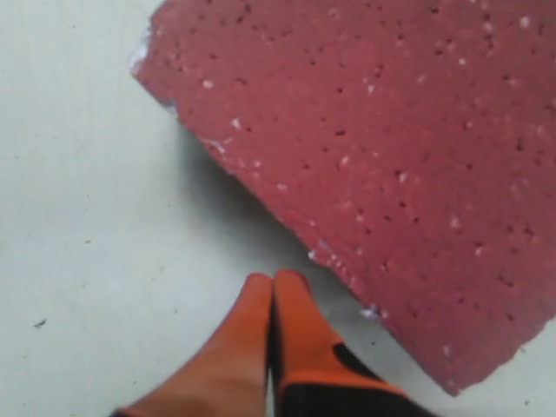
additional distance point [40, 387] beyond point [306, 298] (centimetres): 6.9
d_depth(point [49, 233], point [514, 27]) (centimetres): 6.6
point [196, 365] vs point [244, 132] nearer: point [196, 365]
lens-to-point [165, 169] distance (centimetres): 15.4
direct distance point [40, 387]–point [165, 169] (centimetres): 10.0
